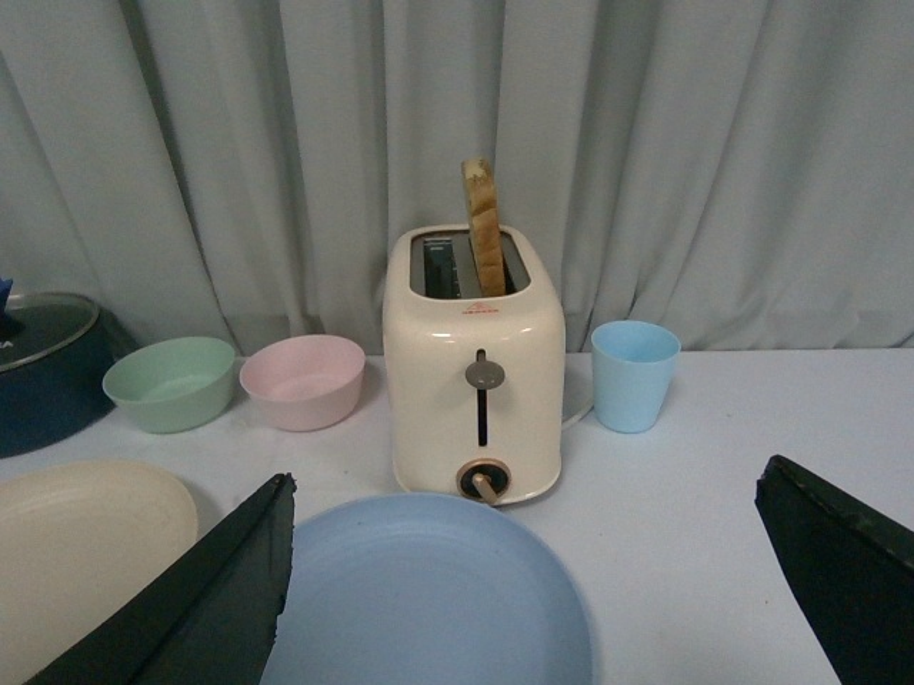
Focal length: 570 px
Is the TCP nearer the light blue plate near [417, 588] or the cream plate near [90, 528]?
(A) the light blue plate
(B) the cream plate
A
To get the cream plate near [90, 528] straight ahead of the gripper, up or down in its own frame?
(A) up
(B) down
B
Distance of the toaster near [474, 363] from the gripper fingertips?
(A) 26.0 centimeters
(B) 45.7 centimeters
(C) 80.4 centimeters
A
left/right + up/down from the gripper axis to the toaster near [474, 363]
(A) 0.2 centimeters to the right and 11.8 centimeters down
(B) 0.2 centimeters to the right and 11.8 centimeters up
A
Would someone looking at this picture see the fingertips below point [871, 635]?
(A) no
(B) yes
A
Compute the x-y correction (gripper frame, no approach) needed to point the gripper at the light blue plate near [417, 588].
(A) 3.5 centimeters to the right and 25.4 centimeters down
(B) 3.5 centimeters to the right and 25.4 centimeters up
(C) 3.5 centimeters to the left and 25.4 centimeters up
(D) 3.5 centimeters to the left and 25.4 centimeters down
D
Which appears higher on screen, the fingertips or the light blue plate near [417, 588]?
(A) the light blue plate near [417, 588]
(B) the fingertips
B
